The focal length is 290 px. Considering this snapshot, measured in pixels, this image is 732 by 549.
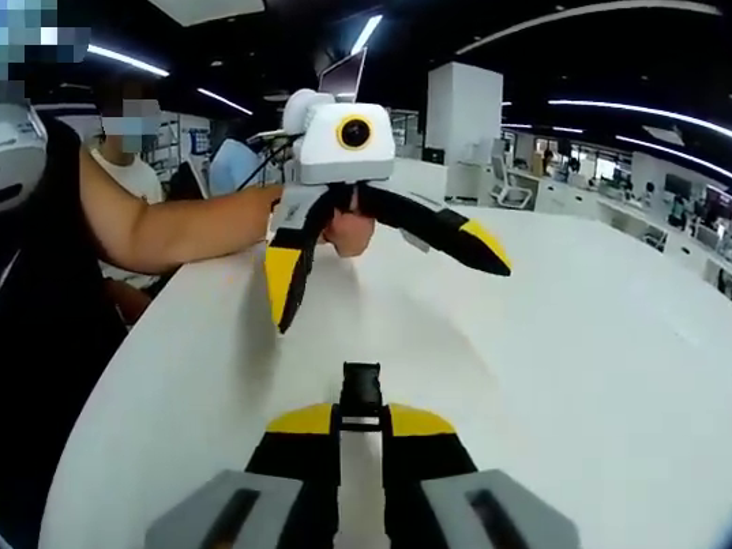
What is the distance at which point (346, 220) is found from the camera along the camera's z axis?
0.835ft

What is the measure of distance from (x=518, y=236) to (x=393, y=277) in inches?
12.15

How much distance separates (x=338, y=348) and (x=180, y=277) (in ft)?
0.747

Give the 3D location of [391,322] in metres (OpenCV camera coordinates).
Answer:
(0.021, 0.038, 0.230)

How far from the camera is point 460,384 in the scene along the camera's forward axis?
16.7 cm

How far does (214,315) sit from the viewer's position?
0.746 feet

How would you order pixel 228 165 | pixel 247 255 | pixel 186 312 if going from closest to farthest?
pixel 186 312 → pixel 247 255 → pixel 228 165

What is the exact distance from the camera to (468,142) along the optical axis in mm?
4168

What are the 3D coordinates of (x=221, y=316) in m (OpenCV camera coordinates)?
(-0.125, 0.036, 0.226)

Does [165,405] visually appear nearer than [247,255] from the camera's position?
Yes

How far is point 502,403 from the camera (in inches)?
5.88

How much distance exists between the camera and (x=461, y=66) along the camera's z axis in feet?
11.932

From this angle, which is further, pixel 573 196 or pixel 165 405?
pixel 573 196

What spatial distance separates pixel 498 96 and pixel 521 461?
5.380 m

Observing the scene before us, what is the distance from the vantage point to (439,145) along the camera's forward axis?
449.8 centimetres

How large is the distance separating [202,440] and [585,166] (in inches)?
232.76

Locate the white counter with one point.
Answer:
[637, 394]

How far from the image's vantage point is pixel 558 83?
3.302 m
